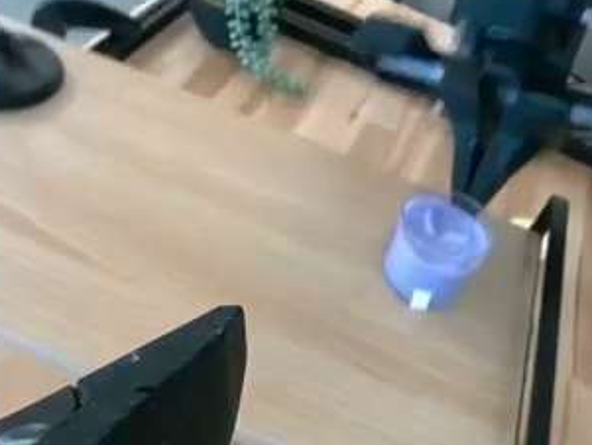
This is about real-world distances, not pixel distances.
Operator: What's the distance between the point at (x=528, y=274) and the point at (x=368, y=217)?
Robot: 4.0 in
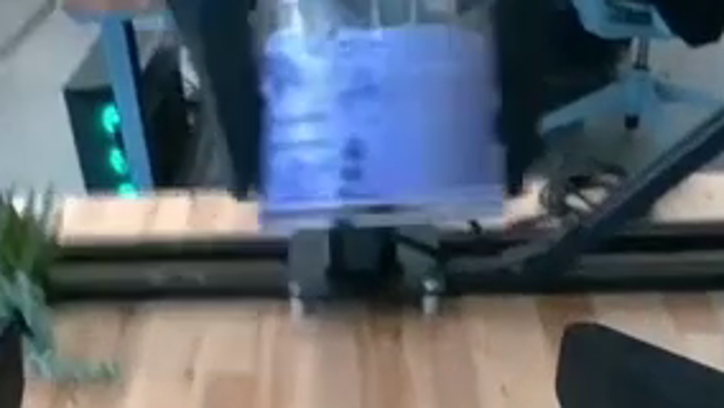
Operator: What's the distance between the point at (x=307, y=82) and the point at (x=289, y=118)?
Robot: 0.3 in
